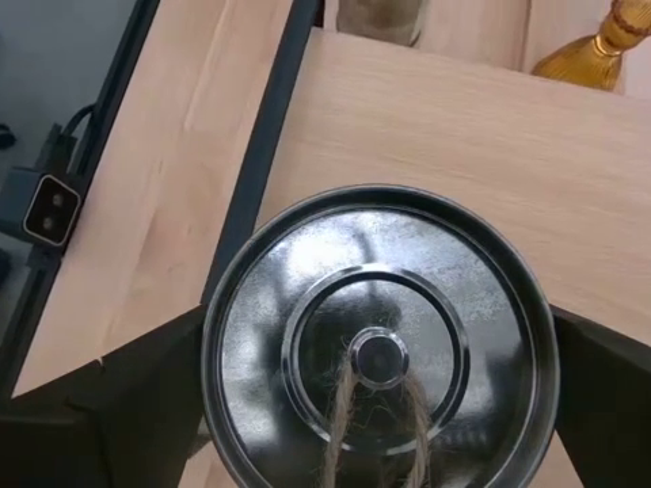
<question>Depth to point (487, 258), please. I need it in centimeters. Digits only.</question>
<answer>9.6</answer>
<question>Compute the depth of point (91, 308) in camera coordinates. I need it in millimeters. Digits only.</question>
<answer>330</answer>
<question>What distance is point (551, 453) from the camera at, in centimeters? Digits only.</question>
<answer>17.6</answer>
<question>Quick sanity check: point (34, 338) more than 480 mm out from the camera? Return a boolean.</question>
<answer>false</answer>
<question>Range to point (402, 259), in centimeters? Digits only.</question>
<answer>9.6</answer>
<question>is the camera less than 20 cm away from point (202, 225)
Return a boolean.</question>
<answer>false</answer>
